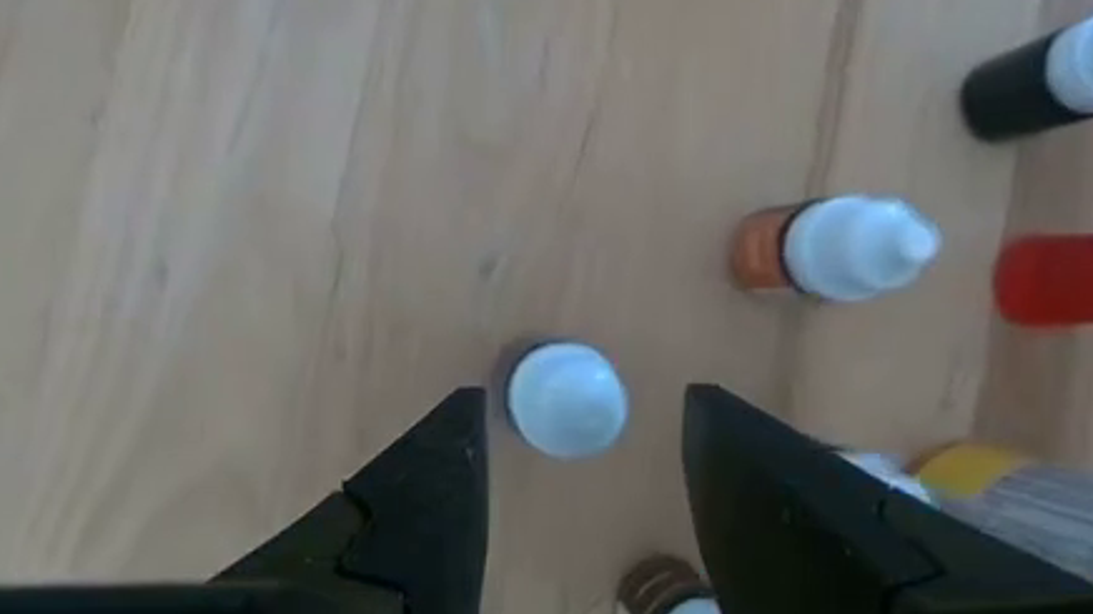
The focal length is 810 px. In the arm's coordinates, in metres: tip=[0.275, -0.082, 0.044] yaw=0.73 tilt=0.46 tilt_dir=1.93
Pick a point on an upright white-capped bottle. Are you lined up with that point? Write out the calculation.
Upright white-capped bottle: at (567, 402)
Going straight down, the gripper lands at: (532, 395)
Gap right in the picture ≈ 0.006 m
Gap up in the picture ≈ -0.001 m
Picture right, in the arm's axes = (cos(yaw), sin(yaw)) = (cos(0.73), sin(0.73)) = (0.745, 0.667)
Picture up, in the arm's axes = (-sin(yaw), cos(yaw)) = (-0.667, 0.745)
Move = gap right * picture right + gap up * picture up = 0.006 * (0.745, 0.667) + (-0.001) * (-0.667, 0.745) = (0.005, 0.003) m
Target = tip + move = (0.275, -0.082) + (0.005, 0.003) = (0.280, -0.079) m
Length of the move = sqrt(0.005^2 + 0.003^2) = 0.006 m
Lined up (within 0.02 m)? 0.006 < 0.02, so yes
